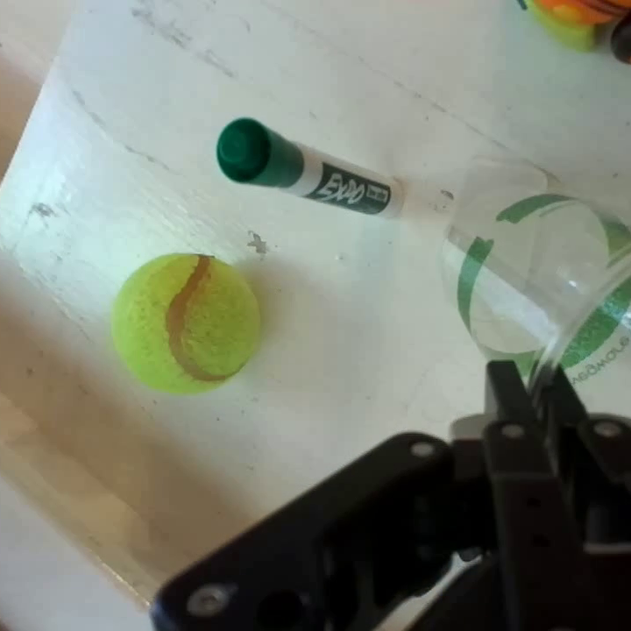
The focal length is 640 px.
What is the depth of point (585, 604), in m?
0.075
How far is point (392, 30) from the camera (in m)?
0.284
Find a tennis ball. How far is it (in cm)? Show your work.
Location: (187, 308)
Endpoints: (111, 323), (259, 323)
Size in pixels = 259 − 111 = 148 px
True size ≈ 6.0 cm
Depth = focal length × true size ÷ size in pixels = 640 × 6.0 ÷ 148 = 25.9 cm
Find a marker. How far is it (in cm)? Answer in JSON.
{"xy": [265, 160], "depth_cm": 18.1}
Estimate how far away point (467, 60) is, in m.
0.275
